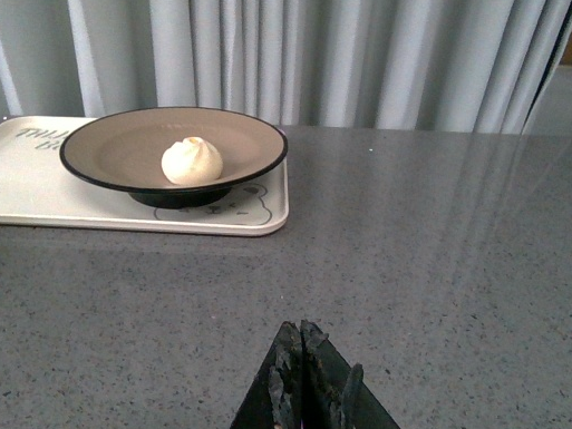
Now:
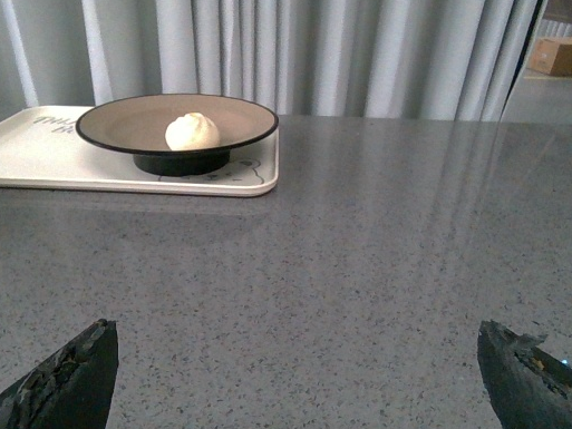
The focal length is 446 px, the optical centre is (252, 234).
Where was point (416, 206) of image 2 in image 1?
[444, 247]
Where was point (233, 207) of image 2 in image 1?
[239, 251]
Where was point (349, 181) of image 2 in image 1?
[366, 212]
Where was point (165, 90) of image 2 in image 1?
[160, 100]
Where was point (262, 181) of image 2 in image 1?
[270, 215]
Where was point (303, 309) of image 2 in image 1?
hidden
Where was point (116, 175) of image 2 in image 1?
[106, 207]
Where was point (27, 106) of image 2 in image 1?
[9, 114]
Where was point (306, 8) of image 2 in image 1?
[315, 9]
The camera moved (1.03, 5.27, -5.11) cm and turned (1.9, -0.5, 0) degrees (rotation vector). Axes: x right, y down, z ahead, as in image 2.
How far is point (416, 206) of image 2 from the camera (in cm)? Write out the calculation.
Match in image 1: (444, 247)
Lens distortion: small
With the camera's turn undone = (444, 247) rotated by (-1.9, 0.5, 0) degrees = (449, 262)
Shift in y = 262 − 206 = 56 px
Pixels from centre = 262 − 234 = 28 px
Depth = (focal length × move down − pixels from centre × move ahead) / shift = (446 × 5.27 − 28 × (-5.11)) / 56 = (2350.42 − (-143.08)) / 56 = 2493.5 / 56 = 44.5 cm
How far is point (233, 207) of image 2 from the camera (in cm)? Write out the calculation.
Match in image 1: (239, 251)
Lens distortion: small
With the camera's turn undone = (239, 251) rotated by (-1.9, 0.5, 0) degrees = (243, 266)
Shift in y = 266 − 207 = 59 px
Pixels from centre = 266 − 234 = 32 px
Depth = (focal length × move down − pixels from centre × move ahead) / shift = (446 × 5.27 − 32 × (-5.11)) / 59 = (2350.42 − (-163.52)) / 59 = 2513.94 / 59 = 42.6 cm
